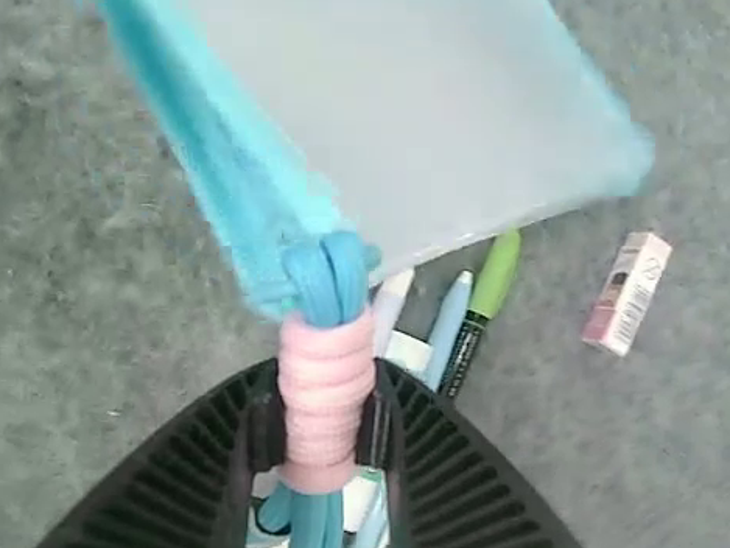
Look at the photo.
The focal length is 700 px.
Between the point at (x=106, y=433) and the green pen @ (x=487, y=277), the one closer to the camera is the point at (x=106, y=433).
The range from the camera to the point at (x=441, y=480) is 10.0 cm.
Taking depth into account, the point at (x=441, y=480) and the green pen @ (x=487, y=277) are 22.0 cm apart.
Between the point at (x=562, y=547) and the point at (x=515, y=266), the one that comes first in depth is the point at (x=562, y=547).
